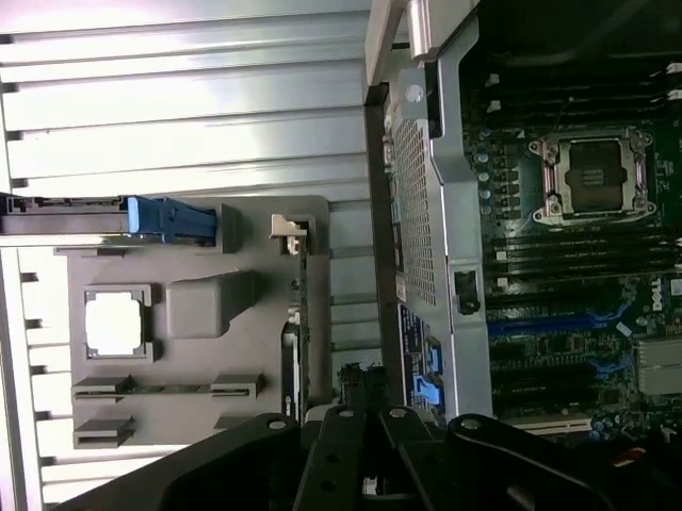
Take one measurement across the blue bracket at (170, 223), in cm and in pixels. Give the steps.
Real size ≈ 2.4 cm
Opposite edges: (170, 243), (172, 200)
Size in the image = √((172 - 170)² + (243 - 200)²) = 43 px
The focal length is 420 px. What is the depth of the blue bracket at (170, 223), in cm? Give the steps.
Distance from the camera = focal length · real size / size in the image = 420 · 2.4 / 43 = 23.4 cm
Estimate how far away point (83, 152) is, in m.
0.352
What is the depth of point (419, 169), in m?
0.227
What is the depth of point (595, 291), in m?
0.338
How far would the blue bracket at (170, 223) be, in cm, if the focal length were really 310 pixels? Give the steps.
Distance from the camera = focal length · real size / size in the image = 310 · 2.4 / 43 = 17.3 cm
